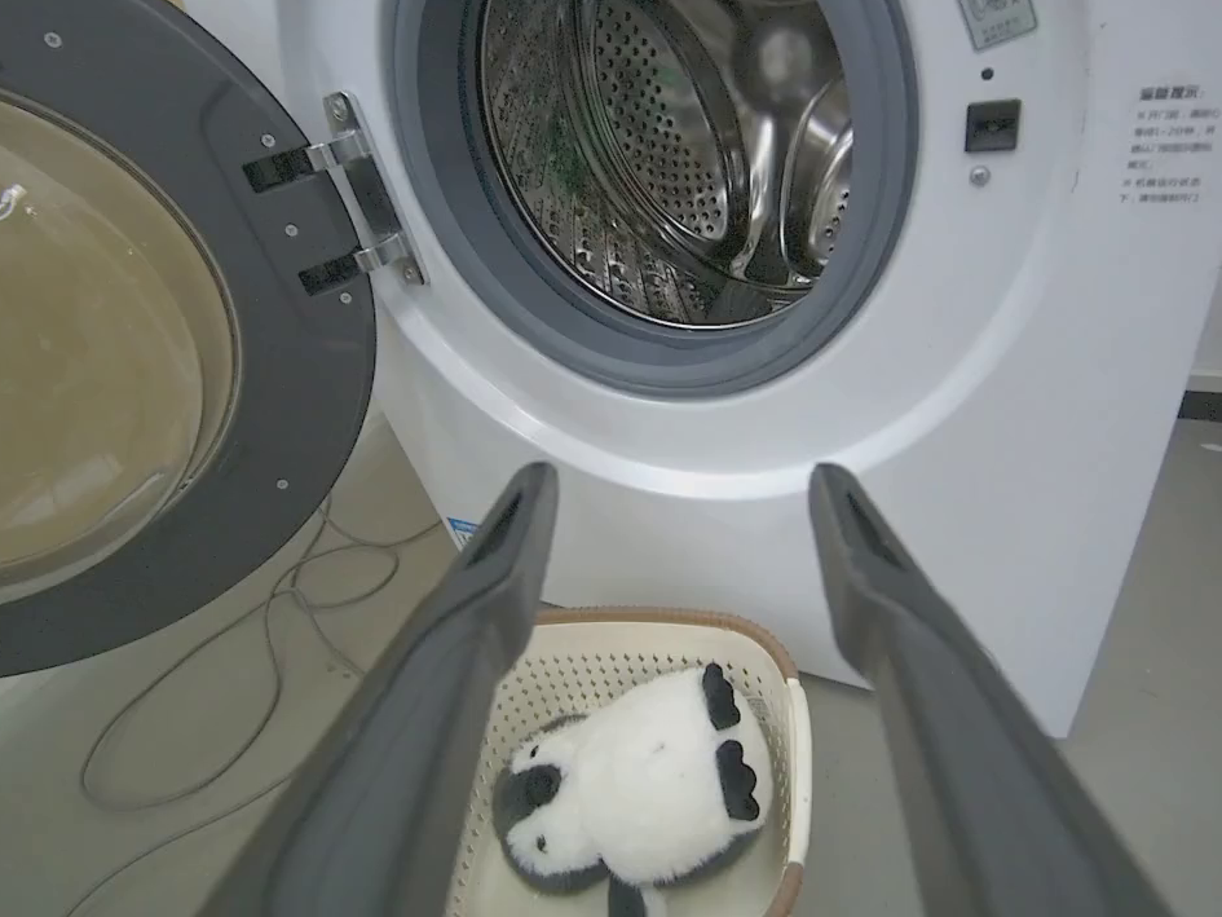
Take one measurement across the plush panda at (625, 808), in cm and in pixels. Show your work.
True size ~ 21.0 cm
Edges: (508, 858), (767, 749)
Size in the image = sqrt((767 - 508)**2 + (858 - 749)**2) = 281 px
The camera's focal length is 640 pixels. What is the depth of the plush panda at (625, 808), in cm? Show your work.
Distance = focal length * true size / size in the image = 640 * 21.0 / 281 = 47.8 cm
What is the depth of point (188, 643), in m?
0.82
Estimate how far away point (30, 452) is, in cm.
35.5
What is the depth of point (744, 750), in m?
0.45
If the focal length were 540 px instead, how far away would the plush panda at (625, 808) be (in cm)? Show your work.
Distance = focal length * true size / size in the image = 540 * 21.0 / 281 = 40.4 cm
